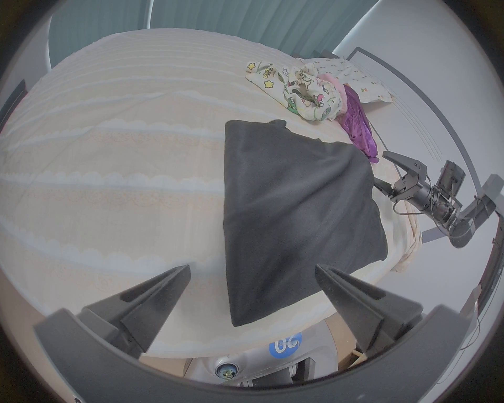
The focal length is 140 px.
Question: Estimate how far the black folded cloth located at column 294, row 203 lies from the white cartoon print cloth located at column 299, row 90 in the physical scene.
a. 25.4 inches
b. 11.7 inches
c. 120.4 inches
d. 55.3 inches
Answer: b

